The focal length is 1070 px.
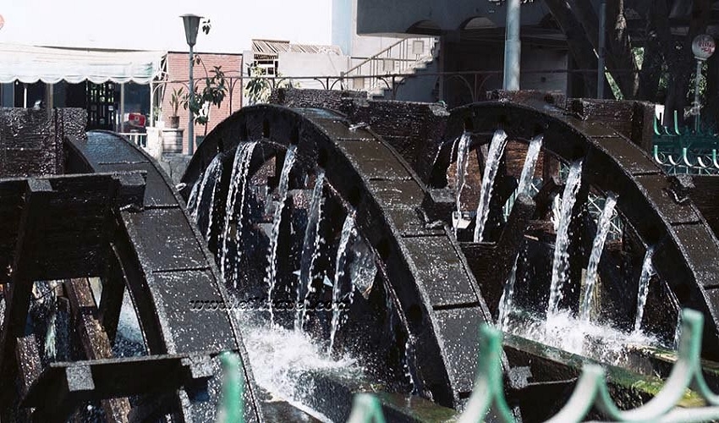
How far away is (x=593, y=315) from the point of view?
30.0ft

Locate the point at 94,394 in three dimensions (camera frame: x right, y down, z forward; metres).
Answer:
(-1.04, 0.72, 4.21)

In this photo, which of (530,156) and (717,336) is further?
(530,156)

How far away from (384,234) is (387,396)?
1.15 m

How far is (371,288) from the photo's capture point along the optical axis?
777cm

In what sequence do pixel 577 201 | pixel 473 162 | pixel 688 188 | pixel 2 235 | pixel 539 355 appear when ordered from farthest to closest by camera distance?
1. pixel 473 162
2. pixel 577 201
3. pixel 688 188
4. pixel 539 355
5. pixel 2 235

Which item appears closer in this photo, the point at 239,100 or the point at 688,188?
the point at 688,188

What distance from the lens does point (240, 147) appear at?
30.7 ft

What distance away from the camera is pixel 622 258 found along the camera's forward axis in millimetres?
9320

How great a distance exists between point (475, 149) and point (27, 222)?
257 inches

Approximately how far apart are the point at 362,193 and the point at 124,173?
78.5 inches

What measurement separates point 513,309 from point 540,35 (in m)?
18.6

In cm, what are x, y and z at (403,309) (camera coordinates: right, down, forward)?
(26, 58, 635)

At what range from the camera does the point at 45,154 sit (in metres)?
6.80

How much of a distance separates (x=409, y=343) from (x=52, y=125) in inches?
106

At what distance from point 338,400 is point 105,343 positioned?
1.68 metres

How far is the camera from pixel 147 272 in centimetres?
512

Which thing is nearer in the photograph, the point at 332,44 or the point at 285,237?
the point at 285,237

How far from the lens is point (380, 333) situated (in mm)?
7391

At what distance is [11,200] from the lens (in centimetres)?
519

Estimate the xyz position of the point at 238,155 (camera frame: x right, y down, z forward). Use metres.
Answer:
(-1.06, -0.49, 9.41)

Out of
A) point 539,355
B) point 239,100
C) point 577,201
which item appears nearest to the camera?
point 539,355

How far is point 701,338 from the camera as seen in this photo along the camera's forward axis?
7.10 m
